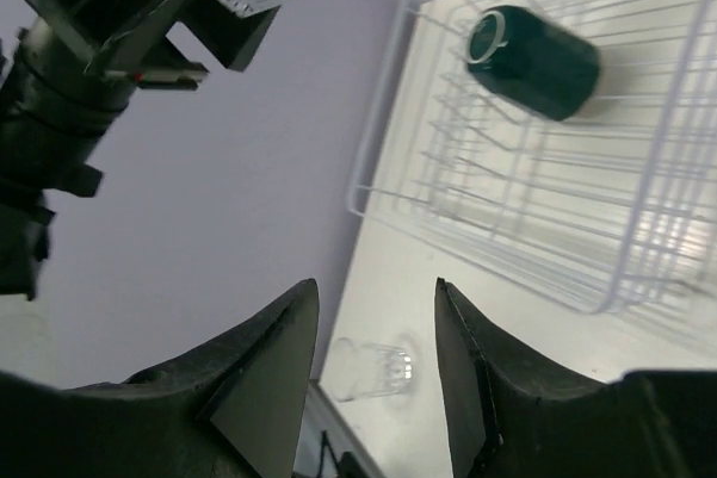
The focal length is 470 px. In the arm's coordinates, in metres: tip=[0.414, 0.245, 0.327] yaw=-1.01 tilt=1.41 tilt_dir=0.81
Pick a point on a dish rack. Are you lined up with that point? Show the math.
Dish rack: pixel (598, 209)
Spot straight below the gripper: right of the image
Error right in the image ≈ -0.106 m
Error up in the image ≈ 0.151 m
Image right, in the arm's axes = (cos(yaw), sin(yaw)) = (cos(-1.01), sin(-1.01)) = (0.532, -0.847)
Image up, in the arm's axes = (-sin(yaw), cos(yaw)) = (0.847, 0.532)
Move = error right × image right + error up × image up = -0.106 × (0.532, -0.847) + 0.151 × (0.847, 0.532) = (0.072, 0.170) m
Goal = tip + move = (0.414, 0.245) + (0.072, 0.170) = (0.486, 0.415) m
Length of the move = √(0.072² + 0.170²) = 0.185 m
Lined up (within 0.02 m)? 0.185 ≥ 0.02, so no
